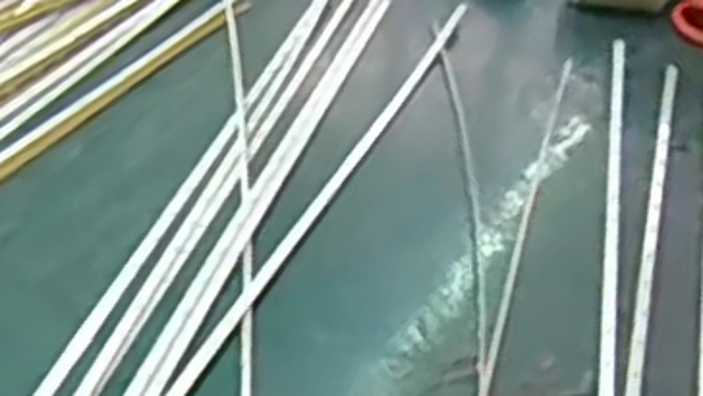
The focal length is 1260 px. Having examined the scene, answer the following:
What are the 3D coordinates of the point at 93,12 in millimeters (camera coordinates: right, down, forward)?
(-169, -121, 819)

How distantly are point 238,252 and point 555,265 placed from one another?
160mm

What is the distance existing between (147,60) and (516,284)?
11.64 inches

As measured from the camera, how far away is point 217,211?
0.646 meters

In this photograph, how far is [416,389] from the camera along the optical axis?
57.5cm

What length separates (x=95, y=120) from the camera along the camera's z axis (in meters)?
0.725

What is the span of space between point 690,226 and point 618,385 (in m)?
0.147

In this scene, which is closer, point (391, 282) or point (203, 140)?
point (391, 282)

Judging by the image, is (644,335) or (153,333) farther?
(644,335)

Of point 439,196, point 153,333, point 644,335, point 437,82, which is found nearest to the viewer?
point 153,333

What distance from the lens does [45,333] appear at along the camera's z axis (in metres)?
0.555

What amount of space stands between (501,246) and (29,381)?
0.813ft

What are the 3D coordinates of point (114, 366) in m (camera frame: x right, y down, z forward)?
(-0.102, 0.072, 0.535)

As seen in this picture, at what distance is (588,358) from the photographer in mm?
596

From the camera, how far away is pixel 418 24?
0.885 m

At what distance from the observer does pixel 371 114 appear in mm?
767

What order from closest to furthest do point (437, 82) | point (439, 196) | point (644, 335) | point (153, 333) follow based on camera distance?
point (153, 333) < point (644, 335) < point (439, 196) < point (437, 82)

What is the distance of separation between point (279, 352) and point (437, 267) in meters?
0.109

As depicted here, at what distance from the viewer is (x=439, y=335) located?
59.7 cm

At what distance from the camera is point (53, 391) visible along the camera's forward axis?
0.513 m

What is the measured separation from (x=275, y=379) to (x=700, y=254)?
0.837ft

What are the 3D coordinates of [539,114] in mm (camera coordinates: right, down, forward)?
(122, -54, 833)

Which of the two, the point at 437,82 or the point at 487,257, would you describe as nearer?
the point at 487,257
